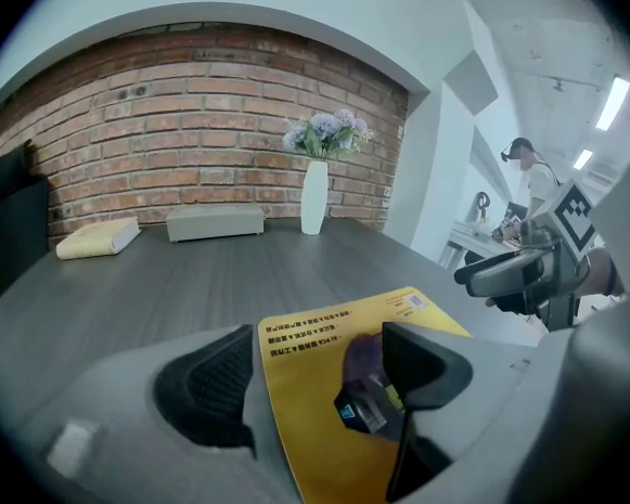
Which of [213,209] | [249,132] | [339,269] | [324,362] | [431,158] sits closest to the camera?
[324,362]

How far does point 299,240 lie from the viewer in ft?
1.457

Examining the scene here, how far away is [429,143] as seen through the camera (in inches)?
21.43

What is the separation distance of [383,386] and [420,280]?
262 millimetres

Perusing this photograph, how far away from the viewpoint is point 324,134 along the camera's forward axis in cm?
33.9

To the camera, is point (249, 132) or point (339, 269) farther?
point (249, 132)

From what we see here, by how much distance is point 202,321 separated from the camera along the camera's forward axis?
0.177m

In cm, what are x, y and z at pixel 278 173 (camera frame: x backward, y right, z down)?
(-53.2, -13.0, -27.4)

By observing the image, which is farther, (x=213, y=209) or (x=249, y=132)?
(x=249, y=132)

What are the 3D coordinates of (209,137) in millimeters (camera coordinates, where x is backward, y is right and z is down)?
(-389, -326, -352)

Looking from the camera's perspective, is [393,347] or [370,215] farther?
[370,215]

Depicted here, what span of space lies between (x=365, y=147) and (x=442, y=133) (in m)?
0.365

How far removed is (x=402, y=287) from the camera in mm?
293

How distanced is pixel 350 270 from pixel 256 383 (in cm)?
25.9

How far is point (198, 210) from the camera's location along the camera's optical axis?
372mm

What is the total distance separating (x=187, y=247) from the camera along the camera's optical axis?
1.073 ft

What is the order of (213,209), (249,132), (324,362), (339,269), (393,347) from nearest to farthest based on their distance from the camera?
(393,347) < (324,362) < (339,269) < (213,209) < (249,132)

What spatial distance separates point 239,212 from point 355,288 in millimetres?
328

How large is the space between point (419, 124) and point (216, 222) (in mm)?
915

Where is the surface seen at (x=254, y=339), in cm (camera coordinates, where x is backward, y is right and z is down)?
(-17.1, -7.0, 10.2)

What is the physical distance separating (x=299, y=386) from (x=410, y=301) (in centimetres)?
22.2

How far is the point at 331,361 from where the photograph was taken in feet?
0.518

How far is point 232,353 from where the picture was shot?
6.3cm
